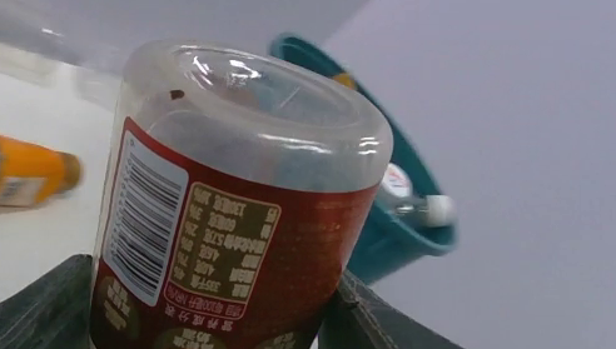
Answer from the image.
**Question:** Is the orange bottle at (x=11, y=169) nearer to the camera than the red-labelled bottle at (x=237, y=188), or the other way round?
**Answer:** the red-labelled bottle

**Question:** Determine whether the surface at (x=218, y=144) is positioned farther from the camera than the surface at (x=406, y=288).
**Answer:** no

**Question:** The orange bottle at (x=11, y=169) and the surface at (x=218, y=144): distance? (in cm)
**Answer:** 42.7 cm

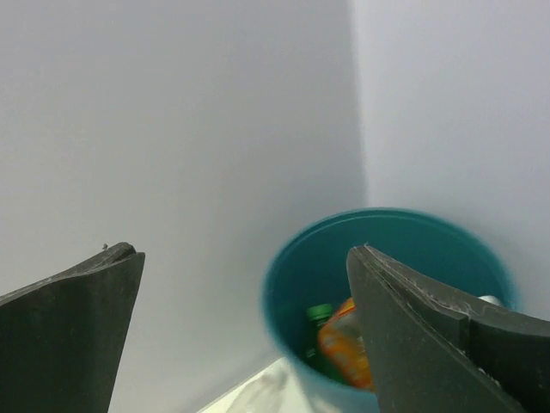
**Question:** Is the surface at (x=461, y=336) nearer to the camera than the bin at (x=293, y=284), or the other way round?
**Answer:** the surface at (x=461, y=336)

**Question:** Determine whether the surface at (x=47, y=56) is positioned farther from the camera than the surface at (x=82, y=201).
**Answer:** no

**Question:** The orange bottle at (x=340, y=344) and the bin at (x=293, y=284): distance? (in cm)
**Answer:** 8.5 cm

